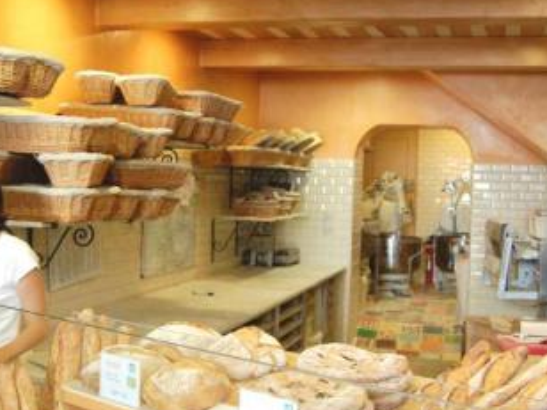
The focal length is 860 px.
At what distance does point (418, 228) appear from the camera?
15.6m

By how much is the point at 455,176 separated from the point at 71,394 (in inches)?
559

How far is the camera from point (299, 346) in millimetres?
7299

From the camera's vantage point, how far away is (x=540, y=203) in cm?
815

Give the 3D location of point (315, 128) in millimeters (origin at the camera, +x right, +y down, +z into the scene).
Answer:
(411, -758, 8563)

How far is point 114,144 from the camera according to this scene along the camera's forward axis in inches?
149

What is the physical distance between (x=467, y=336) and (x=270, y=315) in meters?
1.75

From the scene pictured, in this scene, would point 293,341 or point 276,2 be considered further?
point 293,341

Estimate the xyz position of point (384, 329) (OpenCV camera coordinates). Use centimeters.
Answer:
(127, 142, 996)

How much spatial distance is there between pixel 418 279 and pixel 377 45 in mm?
7946

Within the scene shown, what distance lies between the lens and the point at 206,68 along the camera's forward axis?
7.11 metres

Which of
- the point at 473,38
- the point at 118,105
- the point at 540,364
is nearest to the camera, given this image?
the point at 540,364

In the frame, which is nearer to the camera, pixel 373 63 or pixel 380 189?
pixel 373 63

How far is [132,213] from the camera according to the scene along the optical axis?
4.01 m

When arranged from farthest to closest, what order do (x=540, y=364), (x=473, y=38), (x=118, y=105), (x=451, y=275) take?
(x=451, y=275), (x=473, y=38), (x=118, y=105), (x=540, y=364)

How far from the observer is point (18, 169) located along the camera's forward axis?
143 inches

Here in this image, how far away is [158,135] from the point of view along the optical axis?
419 centimetres

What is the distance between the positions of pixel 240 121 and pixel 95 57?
122 inches

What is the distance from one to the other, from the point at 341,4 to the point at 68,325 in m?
3.55

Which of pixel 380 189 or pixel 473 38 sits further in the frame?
pixel 380 189

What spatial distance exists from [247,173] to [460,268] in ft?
8.81

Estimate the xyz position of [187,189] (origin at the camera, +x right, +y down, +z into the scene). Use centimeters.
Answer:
(-58, -11, 572)

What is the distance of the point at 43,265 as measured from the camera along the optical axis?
4368 millimetres
